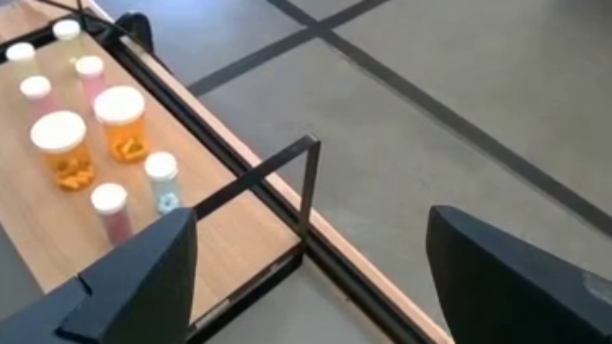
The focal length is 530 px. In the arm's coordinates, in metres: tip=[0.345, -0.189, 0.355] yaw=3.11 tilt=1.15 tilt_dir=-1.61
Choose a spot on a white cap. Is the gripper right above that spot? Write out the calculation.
White cap: at (57, 131)
Going straight down, the gripper lands: below the picture
Error right in the picture ≈ -0.191 m
Error up in the picture ≈ 0.270 m
Picture right, in the arm's axes = (cos(yaw), sin(yaw)) = (cos(3.11), sin(3.11)) = (-1.000, 0.032)
Picture up, in the arm's axes = (-sin(yaw), cos(yaw)) = (-0.032, -1.000)
Move = error right · picture right + error up · picture up = -0.191 · (-1.000, 0.032) + 0.270 · (-0.032, -1.000) = (0.182, -0.276) m
New position = tip + move = (0.345, -0.189) + (0.182, -0.276) = (0.527, -0.465) m
Distance to move = √(0.182² + (-0.276)²) = 0.331 m
Lined up (within 0.02 m)? 0.331 ≥ 0.02, so no
